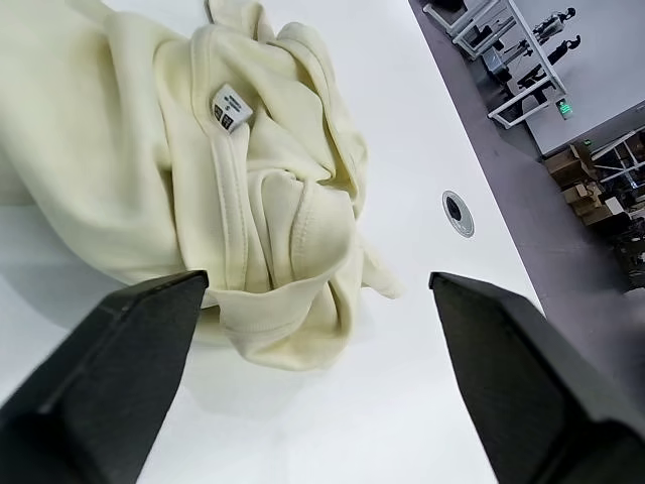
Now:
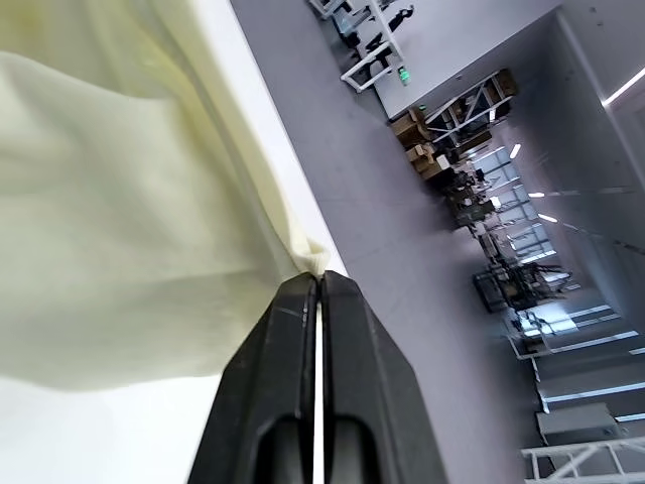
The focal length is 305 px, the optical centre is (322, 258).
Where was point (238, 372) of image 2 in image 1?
on the gripper
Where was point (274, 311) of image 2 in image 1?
on the gripper
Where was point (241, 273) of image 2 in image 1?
out of view
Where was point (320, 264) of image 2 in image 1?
moved
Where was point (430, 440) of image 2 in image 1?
on the gripper
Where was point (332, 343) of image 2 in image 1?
on the gripper
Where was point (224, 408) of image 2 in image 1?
on the gripper
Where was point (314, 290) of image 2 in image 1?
on the gripper
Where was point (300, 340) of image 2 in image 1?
on the gripper
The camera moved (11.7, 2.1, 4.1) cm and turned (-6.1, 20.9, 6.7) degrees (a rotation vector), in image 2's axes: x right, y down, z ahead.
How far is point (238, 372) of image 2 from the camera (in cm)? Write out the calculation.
In image 1: it moves with the camera, so can't triangulate
Depth by eye ≈ 6.1 cm
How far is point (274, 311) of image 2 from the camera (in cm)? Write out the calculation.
In image 1: it moves with the camera, so can't triangulate
Depth by eye ≈ 7.1 cm
